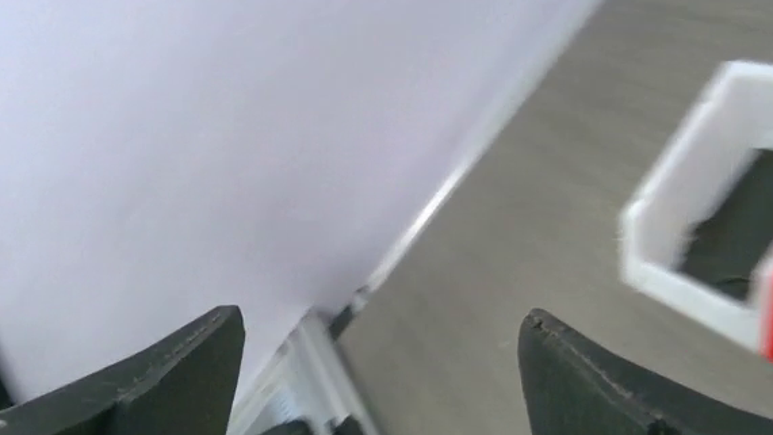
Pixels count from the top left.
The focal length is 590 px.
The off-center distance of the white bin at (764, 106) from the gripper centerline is 11.4 inches right.
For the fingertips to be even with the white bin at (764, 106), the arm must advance 11.1 inches.
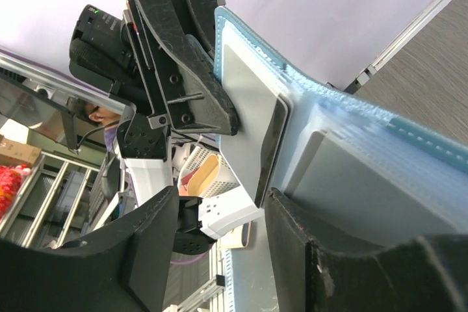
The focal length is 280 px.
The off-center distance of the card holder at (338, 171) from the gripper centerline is 1.9 inches right.
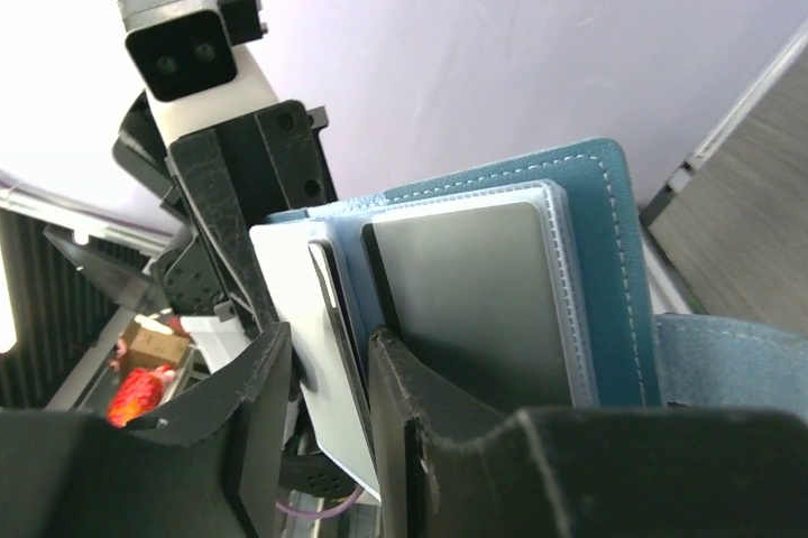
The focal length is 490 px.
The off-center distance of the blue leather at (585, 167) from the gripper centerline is 2.0 inches right.
